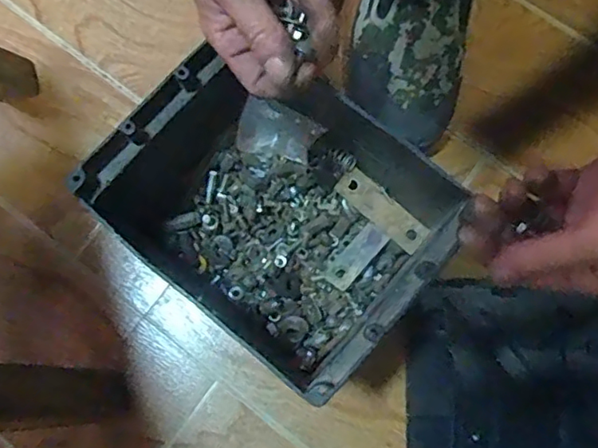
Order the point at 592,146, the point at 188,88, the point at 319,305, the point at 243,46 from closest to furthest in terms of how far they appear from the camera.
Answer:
the point at 243,46 → the point at 188,88 → the point at 319,305 → the point at 592,146

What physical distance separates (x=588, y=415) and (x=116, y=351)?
0.399m

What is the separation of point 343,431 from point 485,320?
152 mm

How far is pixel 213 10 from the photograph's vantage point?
333 mm

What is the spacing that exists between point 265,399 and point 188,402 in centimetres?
6.5

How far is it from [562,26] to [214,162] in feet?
1.178

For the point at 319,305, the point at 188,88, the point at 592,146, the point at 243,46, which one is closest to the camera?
the point at 243,46

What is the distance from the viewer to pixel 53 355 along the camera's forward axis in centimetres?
48.2

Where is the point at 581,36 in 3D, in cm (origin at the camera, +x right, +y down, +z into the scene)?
(27.1, -18.0, 54.7)

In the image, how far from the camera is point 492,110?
0.527 m

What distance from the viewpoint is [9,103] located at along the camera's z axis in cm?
52.3

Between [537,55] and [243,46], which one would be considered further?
[537,55]

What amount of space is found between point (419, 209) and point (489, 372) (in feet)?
0.503

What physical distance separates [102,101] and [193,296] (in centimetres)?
21.5

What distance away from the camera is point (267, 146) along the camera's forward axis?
0.471m

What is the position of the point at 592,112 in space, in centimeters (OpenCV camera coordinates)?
(27.6, -10.5, 53.7)

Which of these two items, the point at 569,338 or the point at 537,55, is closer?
the point at 569,338

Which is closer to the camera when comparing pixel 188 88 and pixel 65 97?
pixel 188 88

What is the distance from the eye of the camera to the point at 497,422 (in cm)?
47.2

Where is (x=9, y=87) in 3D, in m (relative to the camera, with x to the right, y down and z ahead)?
(-0.258, -0.122, 0.508)

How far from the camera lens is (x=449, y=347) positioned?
0.483 metres

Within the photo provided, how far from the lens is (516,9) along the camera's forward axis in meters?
0.551

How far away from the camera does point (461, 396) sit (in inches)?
18.79
